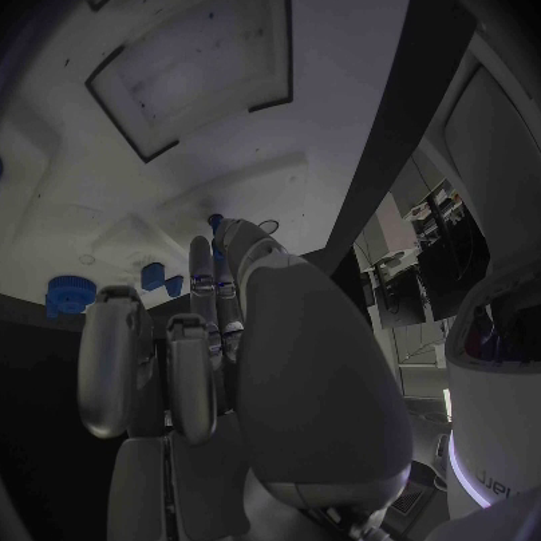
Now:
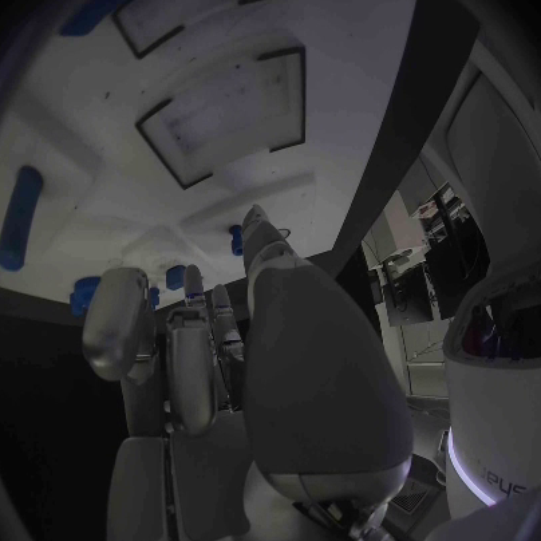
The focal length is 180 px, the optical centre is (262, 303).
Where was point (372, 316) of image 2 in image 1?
[368, 317]
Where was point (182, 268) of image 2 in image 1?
[159, 265]
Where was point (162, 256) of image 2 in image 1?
[136, 252]
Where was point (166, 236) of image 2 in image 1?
[138, 228]
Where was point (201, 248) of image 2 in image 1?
[178, 242]
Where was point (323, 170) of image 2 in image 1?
[315, 151]
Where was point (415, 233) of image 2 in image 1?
[407, 236]
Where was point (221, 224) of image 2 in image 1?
[198, 212]
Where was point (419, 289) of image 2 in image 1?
[411, 292]
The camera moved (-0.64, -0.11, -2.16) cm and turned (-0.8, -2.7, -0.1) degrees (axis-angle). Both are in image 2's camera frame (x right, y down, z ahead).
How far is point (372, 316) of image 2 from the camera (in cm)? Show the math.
Same point in image 1: (368, 317)
Lens distortion: too large to triangulate
Depth by eye ≈ 128.1 cm
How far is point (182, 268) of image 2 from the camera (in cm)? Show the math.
Same point in image 1: (159, 265)
Lens distortion: too large to triangulate
Depth by eye ≈ 18.5 cm
